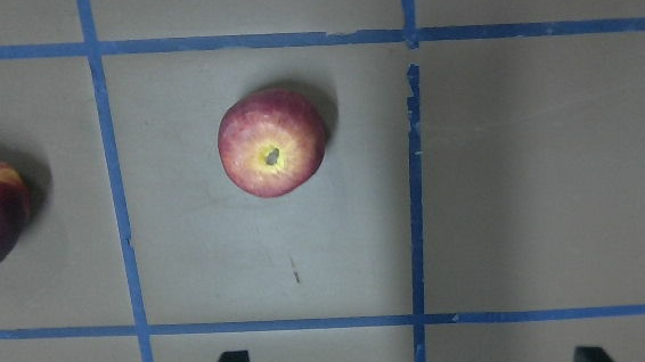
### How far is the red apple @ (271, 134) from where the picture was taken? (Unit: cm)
I'd say 34.9 centimeters.

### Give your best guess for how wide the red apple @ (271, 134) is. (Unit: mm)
75 millimeters or so.

